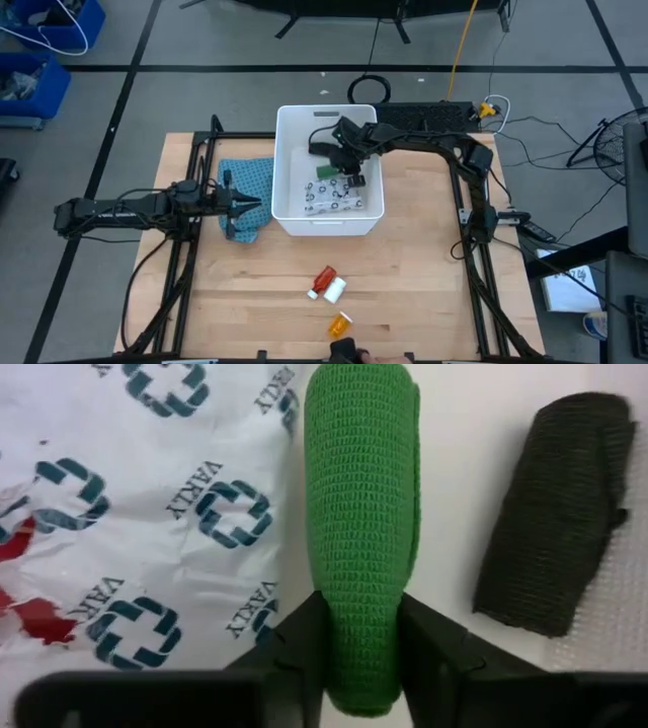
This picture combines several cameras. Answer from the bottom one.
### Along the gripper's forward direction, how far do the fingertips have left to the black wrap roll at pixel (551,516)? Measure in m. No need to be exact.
Around 0.04 m.

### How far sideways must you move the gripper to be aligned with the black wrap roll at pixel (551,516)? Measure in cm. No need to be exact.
Right: 9 cm.

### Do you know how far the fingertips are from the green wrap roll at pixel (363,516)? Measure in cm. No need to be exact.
Around 3 cm.

